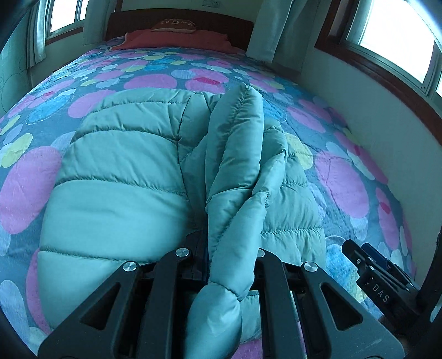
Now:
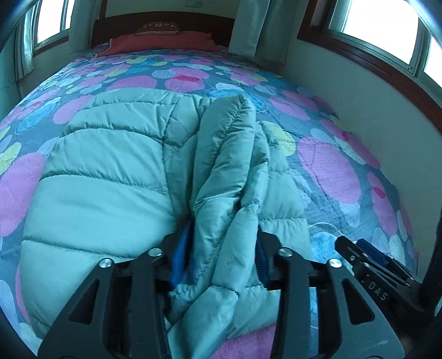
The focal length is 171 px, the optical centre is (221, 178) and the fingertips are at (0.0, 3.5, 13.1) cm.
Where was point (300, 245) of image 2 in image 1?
[319, 253]
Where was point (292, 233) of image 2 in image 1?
[313, 241]
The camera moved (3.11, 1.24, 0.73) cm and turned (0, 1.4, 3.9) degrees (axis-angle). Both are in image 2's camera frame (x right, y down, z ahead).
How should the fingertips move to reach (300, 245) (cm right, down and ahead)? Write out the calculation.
Same point in image 1: (319, 253)
Lens distortion: too large to triangulate
Depth by eye ≈ 12.5 cm
Right of the camera ≈ 6.7 cm
Down from the camera ≈ 5.7 cm
From the fingertips = (right, down, depth) - fingertips = (6.7, 5.7, 12.5) - (0.0, 3.5, 13.1) = (6.7, 2.2, -0.6) cm
Would closing now pinch that exact spot? no
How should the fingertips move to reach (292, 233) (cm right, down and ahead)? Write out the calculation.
Same point in image 1: (313, 241)
Lens distortion: too large to triangulate
Depth by eye ≈ 13.1 cm
Right of the camera ≈ 6.1 cm
Down from the camera ≈ 4.6 cm
From the fingertips = (right, down, depth) - fingertips = (6.1, 4.6, 13.1) - (0.0, 3.5, 13.1) = (6.1, 1.1, 0.0) cm
Would closing now pinch that exact spot? no
